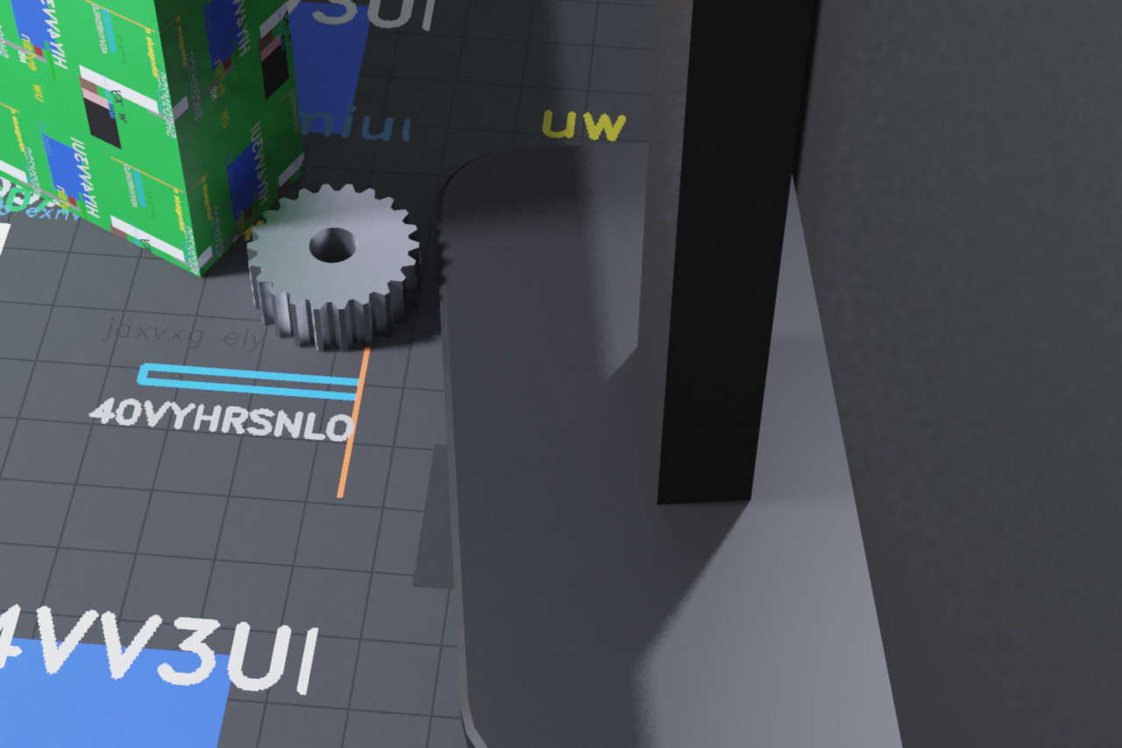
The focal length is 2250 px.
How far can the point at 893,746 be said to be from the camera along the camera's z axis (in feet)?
1.803

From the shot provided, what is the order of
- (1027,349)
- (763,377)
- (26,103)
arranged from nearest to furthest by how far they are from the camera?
(1027,349), (763,377), (26,103)

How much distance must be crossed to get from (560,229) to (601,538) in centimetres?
11.1

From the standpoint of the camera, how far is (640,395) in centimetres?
61.9

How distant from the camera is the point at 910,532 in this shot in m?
0.400

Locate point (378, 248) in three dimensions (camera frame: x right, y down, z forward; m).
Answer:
(-0.052, -0.036, 0.641)

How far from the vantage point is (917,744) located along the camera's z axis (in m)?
0.403

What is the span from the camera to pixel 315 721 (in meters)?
0.564

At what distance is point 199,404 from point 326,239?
0.061 meters

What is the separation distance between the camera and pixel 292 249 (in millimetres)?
641

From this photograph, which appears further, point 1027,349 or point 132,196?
point 132,196

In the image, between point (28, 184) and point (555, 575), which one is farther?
point (28, 184)

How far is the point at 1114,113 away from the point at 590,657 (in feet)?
1.045

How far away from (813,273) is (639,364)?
0.143 m

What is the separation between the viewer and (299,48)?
72.2 centimetres

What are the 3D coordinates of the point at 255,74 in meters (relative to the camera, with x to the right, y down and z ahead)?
(-0.086, -0.084, 0.636)

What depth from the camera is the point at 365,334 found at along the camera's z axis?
638mm

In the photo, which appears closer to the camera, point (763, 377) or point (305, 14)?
point (763, 377)

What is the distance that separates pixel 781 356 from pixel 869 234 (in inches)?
8.09

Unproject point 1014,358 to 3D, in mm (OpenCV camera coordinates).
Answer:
(65, -2, 321)

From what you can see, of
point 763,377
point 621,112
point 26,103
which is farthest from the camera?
point 621,112

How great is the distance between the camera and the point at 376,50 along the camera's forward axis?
0.722m

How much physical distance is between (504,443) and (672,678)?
0.280ft
